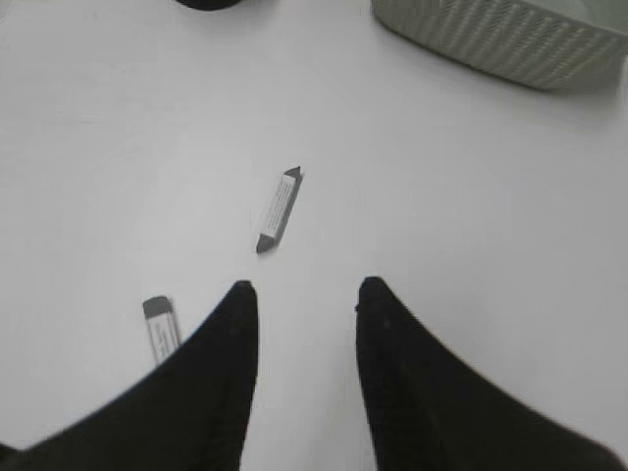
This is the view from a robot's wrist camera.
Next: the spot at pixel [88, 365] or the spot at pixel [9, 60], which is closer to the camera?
the spot at pixel [88, 365]
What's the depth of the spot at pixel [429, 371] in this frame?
7.9 cm
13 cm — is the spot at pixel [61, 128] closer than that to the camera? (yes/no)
no
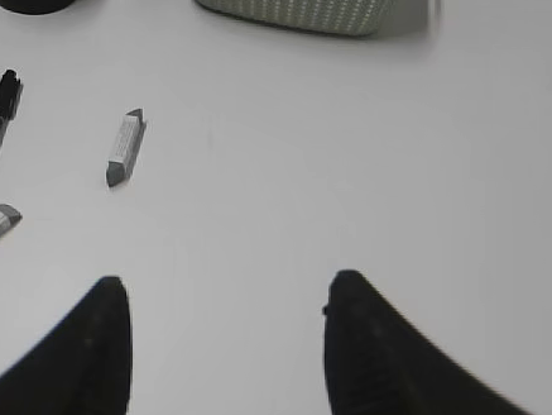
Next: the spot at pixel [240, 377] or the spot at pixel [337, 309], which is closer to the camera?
the spot at pixel [337, 309]
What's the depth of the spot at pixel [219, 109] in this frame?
45.0 cm
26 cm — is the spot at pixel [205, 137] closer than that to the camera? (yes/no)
no
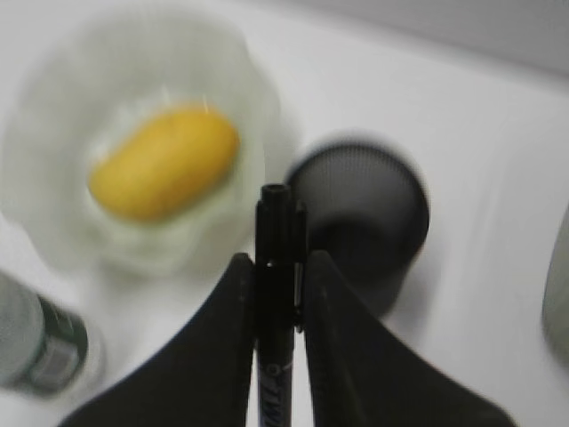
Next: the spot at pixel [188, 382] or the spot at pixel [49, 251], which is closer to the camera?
the spot at pixel [188, 382]
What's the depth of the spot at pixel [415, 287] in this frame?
29.4 cm
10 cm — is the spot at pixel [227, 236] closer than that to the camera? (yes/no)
no
